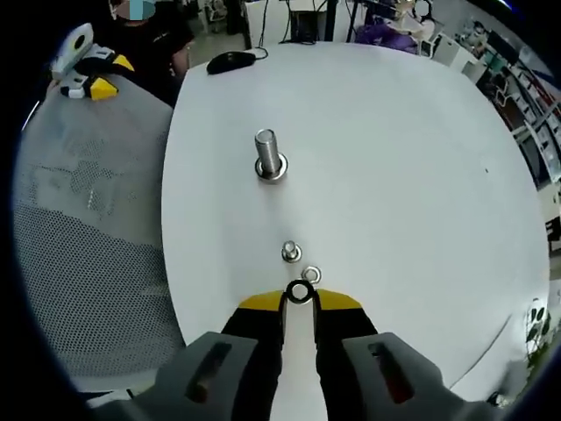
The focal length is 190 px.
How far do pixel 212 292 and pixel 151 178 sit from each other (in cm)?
21.4

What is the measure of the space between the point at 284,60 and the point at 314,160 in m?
0.288

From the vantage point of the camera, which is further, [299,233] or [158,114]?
[158,114]

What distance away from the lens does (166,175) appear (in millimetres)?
227

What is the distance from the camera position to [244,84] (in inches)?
11.26

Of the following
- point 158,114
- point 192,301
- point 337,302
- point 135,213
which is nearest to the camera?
point 337,302

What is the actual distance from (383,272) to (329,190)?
113 mm

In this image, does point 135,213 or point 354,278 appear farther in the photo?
point 135,213

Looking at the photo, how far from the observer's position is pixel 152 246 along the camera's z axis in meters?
0.203

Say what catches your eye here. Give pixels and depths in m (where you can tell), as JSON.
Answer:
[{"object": "small steel washer", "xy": [293, 293]}, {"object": "taller bolt", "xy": [269, 156], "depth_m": 0.173}, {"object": "white table", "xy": [394, 175], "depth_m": 0.215}, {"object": "short threaded stud", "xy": [289, 252], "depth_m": 0.181}]

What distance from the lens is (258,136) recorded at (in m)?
0.156

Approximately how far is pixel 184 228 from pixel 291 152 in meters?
0.166

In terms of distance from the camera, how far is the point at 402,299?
16.8cm

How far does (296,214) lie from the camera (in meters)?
0.203

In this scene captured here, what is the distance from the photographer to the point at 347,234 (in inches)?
7.65

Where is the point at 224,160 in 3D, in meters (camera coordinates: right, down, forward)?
(-0.087, -0.065, 0.229)

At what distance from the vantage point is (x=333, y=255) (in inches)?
7.40

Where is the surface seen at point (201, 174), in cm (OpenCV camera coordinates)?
(-12.0, -4.8, 22.4)
